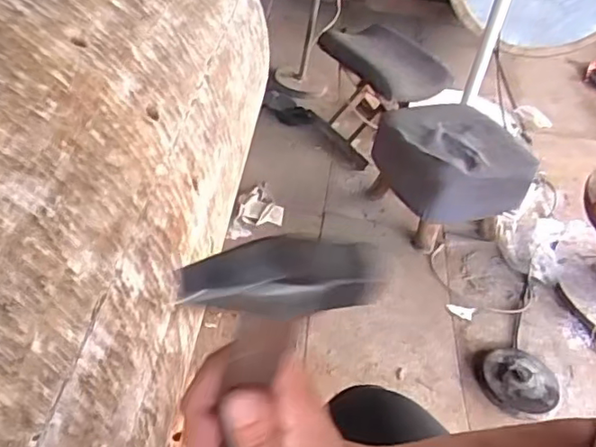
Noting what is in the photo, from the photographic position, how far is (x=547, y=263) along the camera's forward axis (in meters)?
1.413

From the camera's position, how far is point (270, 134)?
1646 mm

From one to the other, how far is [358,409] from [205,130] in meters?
0.340

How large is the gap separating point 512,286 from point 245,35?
0.832 metres

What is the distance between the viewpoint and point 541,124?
76.50 inches

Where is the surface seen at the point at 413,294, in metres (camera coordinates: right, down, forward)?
(0.249, 0.152, 1.326)

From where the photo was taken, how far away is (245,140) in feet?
2.850

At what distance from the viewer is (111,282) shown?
45.7cm

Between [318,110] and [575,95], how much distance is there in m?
0.914

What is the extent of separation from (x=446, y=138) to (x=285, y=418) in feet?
3.776

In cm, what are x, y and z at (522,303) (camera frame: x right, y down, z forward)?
(48.3, 17.1, 133.5)

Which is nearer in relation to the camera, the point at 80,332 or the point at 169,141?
the point at 80,332

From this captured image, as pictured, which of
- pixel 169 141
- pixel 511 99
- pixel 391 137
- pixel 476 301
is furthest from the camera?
pixel 511 99

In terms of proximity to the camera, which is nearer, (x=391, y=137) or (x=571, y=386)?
(x=571, y=386)

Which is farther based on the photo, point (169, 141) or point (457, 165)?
point (457, 165)

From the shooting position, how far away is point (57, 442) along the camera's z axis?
0.370 meters

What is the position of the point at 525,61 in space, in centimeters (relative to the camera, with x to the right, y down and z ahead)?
(77.6, -55.3, 208.5)

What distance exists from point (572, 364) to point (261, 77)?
0.825 metres

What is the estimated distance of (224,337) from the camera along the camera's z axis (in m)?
1.164

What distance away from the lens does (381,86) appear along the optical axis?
150.7cm

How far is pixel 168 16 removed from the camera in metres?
0.688

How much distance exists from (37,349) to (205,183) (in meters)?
0.320

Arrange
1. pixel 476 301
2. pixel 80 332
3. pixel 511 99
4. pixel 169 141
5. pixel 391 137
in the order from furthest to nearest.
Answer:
pixel 511 99 → pixel 391 137 → pixel 476 301 → pixel 169 141 → pixel 80 332
